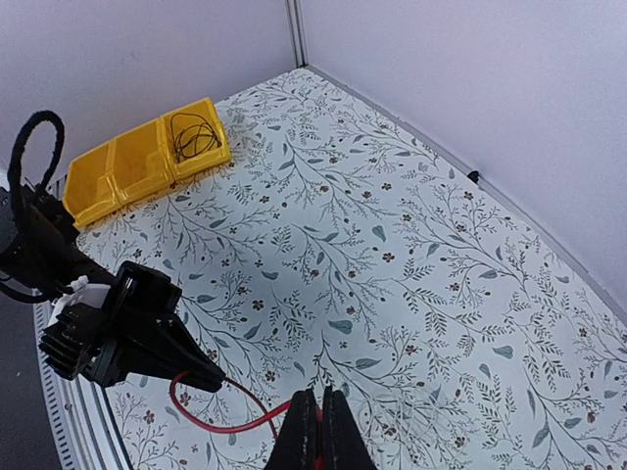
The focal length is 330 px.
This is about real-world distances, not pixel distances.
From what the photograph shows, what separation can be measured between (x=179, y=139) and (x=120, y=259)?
299 mm

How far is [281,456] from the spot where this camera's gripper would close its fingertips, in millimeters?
34

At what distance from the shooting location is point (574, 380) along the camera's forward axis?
1.086 ft

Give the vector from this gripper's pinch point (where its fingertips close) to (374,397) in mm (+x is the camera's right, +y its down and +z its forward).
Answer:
(72, 147, 276)

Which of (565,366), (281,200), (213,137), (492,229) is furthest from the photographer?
(213,137)

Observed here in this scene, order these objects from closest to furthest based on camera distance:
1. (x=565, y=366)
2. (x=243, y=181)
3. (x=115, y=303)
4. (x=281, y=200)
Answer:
(x=115, y=303)
(x=565, y=366)
(x=281, y=200)
(x=243, y=181)

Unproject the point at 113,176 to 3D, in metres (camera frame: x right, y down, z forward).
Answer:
(-0.390, -0.109, 0.561)

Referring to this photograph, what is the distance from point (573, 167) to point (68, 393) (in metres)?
0.85

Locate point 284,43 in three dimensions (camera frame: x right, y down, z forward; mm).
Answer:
(-86, -542, 850)

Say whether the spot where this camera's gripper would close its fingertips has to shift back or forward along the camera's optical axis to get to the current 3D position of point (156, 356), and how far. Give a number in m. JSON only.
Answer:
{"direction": "forward", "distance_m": 0.113}

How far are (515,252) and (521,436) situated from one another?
10.91 inches

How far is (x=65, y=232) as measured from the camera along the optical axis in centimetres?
26.5

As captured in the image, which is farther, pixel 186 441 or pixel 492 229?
pixel 492 229

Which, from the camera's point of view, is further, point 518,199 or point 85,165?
point 85,165

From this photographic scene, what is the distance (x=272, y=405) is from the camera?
14.77 inches

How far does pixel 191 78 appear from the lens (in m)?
0.78

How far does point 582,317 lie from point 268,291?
18.88 inches

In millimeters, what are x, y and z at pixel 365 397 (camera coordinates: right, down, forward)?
(62, 200, 371)

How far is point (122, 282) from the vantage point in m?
0.21

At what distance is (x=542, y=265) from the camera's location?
1.444ft

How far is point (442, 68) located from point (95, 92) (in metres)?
0.77

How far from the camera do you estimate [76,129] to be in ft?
2.20

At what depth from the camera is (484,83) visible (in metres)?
0.46

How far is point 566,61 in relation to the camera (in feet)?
1.01

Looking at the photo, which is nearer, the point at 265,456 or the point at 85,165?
the point at 265,456

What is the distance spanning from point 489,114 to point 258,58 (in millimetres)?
644

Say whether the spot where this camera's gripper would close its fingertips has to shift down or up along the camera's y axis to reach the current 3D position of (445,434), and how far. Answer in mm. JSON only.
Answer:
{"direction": "down", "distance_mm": 189}
